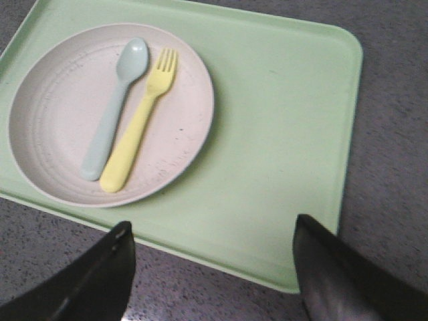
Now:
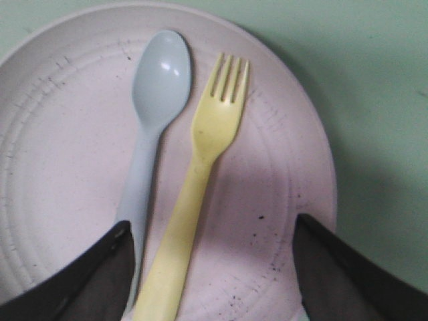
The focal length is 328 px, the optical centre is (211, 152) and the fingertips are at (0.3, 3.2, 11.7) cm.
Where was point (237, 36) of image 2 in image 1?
[172, 39]
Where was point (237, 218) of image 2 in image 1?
[167, 130]
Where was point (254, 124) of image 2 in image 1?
[180, 83]
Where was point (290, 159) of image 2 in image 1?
[197, 100]
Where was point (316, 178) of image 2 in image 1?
[208, 107]
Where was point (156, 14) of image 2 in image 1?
[132, 30]
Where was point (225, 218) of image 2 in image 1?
[160, 130]
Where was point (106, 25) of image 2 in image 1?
[107, 36]
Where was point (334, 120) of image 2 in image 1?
[225, 84]
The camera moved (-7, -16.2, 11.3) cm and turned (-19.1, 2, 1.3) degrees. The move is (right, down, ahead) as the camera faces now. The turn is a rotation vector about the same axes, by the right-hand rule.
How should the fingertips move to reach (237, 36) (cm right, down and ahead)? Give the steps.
Match in image 1: (172, 39)
Lens distortion: small
Corrected for the turn = (172, 39) rotated by (19.1, -2, -1.3) degrees = (147, -105)
Parallax in y = -105 - 36 = -141 px
Pixels from centre = -105 - 152 = -257 px
Depth = (focal length * move down - pixels from centre * move ahead) / parallax = (328 * (-16.2) - (-257) * 11.3) / (-141) = (-5313.6 - (-2904.1)) / (-141) = -2409.5 / (-141) = 17.1 cm
Right of the camera = (x - centre x) * depth / focal length = (237 - 211) * 17.1 / 328 = 1.4 cm
Down from the camera = (y - centre y) * depth / focal length = (36 - 152) * 17.1 / 328 = -6.0 cm
Offset = (right, down, depth) - fingertips = (1.4, -6.0, 17.1) - (0.3, 3.2, 11.7) = (1.1, -9.2, 5.4) cm
Would the fingertips close on that exact spot? no
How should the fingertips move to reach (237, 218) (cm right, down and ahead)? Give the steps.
Match in image 1: (167, 130)
Lens distortion: small
Corrected for the turn = (167, 130) rotated by (19.1, -2, -1.3) degrees = (149, 14)
Parallax in y = 14 - 218 = -204 px
Pixels from centre = 14 - 152 = -138 px
Depth = (focal length * move down - pixels from centre * move ahead) / parallax = (328 * (-16.2) - (-138) * 11.3) / (-204) = (-5313.6 - (-1559.4)) / (-204) = -3754.2 / (-204) = 18.4 cm
Right of the camera = (x - centre x) * depth / focal length = (237 - 211) * 18.4 / 328 = 1.5 cm
Down from the camera = (y - centre y) * depth / focal length = (218 - 152) * 18.4 / 328 = 3.7 cm
Offset = (right, down, depth) - fingertips = (1.5, 3.7, 18.4) - (0.3, 3.2, 11.7) = (1.2, 0.5, 6.7) cm
Would the fingertips close on that exact spot? no
